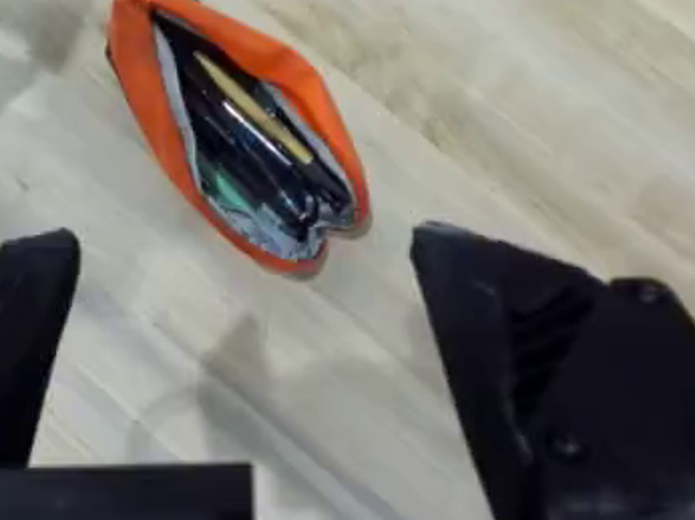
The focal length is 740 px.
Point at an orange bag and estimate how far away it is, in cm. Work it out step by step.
Pixel: (225, 95)
Opposite edges: (160, 161), (288, 48)
Apparent size = √((288 - 160)² + (161 - 48)²) = 171 px
Real size ≈ 11.7 cm
Depth = focal length · real size / apparent size = 740 · 11.7 / 171 = 50.6 cm
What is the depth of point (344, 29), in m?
0.54
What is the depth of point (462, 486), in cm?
49.4
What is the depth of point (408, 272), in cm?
51.5
